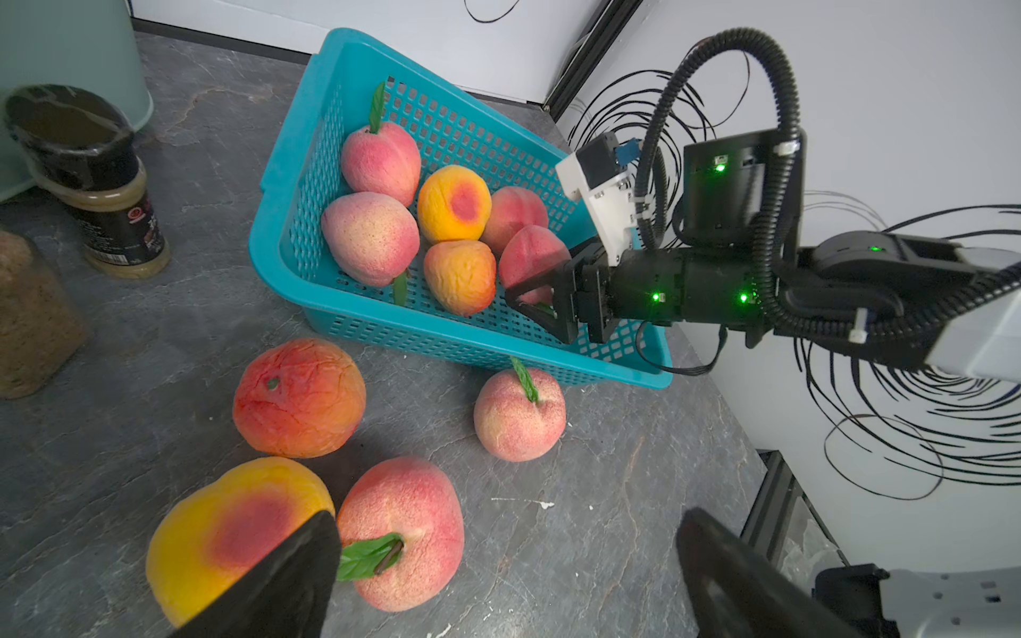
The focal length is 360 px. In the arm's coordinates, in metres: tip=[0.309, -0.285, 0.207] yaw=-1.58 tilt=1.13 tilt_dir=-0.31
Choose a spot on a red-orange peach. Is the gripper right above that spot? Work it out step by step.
Red-orange peach: pixel (298, 397)
Spot straight below the gripper: (369, 548)
Gap right in the picture ≈ -0.056 m
Gap up in the picture ≈ 0.068 m
Picture right, in the arm's axes = (cos(yaw), sin(yaw)) = (cos(-1.58), sin(-1.58)) = (-0.009, -1.000)
Picture up, in the arm's axes = (-sin(yaw), cos(yaw)) = (1.000, -0.009)
Move = gap right × picture right + gap up × picture up = -0.056 × (-0.009, -1.000) + 0.068 × (1.000, -0.009) = (0.069, 0.055) m
Goal = tip + move = (0.309, -0.285) + (0.069, 0.055) = (0.378, -0.230) m
Distance to move = √(0.069² + 0.055²) = 0.088 m
Lined up (within 0.02 m)? 0.088 ≥ 0.02, so no
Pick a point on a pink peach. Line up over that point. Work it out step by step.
Pink peach: pixel (533, 254)
Spot straight below the gripper: (369, 548)
Gap right in the picture ≈ 0.095 m
Gap up in the picture ≈ 0.223 m
Picture right, in the arm's axes = (cos(yaw), sin(yaw)) = (cos(-1.58), sin(-1.58)) = (-0.009, -1.000)
Picture up, in the arm's axes = (-sin(yaw), cos(yaw)) = (1.000, -0.009)
Move = gap right × picture right + gap up × picture up = 0.095 × (-0.009, -1.000) + 0.223 × (1.000, -0.009) = (0.222, -0.097) m
Goal = tip + move = (0.309, -0.285) + (0.222, -0.097) = (0.531, -0.382) m
Distance to move = √(0.222² + (-0.097)²) = 0.242 m
Lined up already (within 0.02 m)? 0.242 ≥ 0.02, so no
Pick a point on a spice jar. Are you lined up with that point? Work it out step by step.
Spice jar: pixel (105, 182)
Spot straight below the gripper: (369, 548)
Gap right in the picture ≈ -0.168 m
Gap up in the picture ≈ 0.145 m
Picture right, in the arm's axes = (cos(yaw), sin(yaw)) = (cos(-1.58), sin(-1.58)) = (-0.009, -1.000)
Picture up, in the arm's axes = (-sin(yaw), cos(yaw)) = (1.000, -0.009)
Move = gap right × picture right + gap up × picture up = -0.168 × (-0.009, -1.000) + 0.145 × (1.000, -0.009) = (0.147, 0.167) m
Goal = tip + move = (0.309, -0.285) + (0.147, 0.167) = (0.456, -0.118) m
Distance to move = √(0.147² + 0.167²) = 0.222 m
Lined up (within 0.02 m)? 0.222 ≥ 0.02, so no
